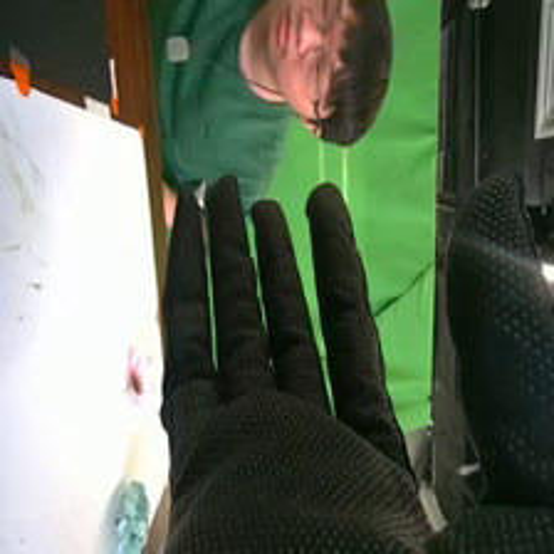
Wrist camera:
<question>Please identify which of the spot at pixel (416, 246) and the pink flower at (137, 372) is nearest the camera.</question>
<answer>The closer one is the pink flower at (137, 372).</answer>
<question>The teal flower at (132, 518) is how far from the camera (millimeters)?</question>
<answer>Maybe 284 mm.</answer>
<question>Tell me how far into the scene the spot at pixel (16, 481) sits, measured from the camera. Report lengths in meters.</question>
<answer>0.188 m, roughly.</answer>
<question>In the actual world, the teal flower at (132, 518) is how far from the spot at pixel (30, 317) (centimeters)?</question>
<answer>The distance is about 15.0 cm.</answer>
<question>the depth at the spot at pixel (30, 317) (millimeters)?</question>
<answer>205 mm, roughly.</answer>
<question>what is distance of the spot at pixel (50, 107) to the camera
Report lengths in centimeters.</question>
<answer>Approximately 23.3 cm.</answer>
